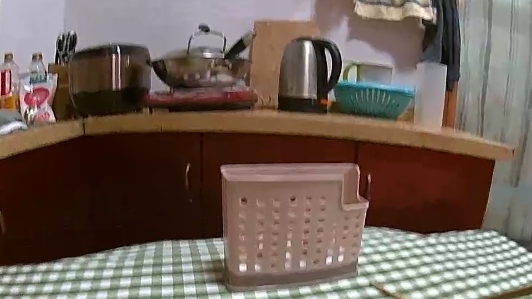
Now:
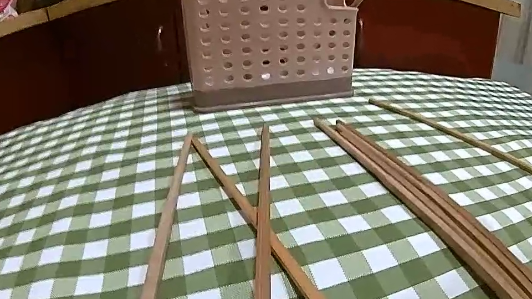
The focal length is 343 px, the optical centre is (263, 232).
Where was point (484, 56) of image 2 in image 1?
[479, 200]
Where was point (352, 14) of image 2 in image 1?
[362, 211]
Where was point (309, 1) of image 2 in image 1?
[329, 204]
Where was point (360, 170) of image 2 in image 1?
out of view
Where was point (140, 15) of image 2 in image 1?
[171, 149]
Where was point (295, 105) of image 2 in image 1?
[310, 290]
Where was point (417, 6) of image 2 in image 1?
[420, 161]
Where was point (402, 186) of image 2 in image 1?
out of view
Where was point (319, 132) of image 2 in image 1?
out of view
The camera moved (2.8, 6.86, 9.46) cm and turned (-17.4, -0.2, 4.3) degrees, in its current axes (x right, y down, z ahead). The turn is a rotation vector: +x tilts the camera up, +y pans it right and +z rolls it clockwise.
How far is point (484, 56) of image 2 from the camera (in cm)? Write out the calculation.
Match in image 1: (479, 200)
Lens distortion: too large to triangulate
Depth by eye ~ 58.6 cm
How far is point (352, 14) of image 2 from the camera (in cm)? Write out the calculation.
Match in image 1: (362, 211)
Lens distortion: too large to triangulate
Depth by eye ~ 30.3 cm
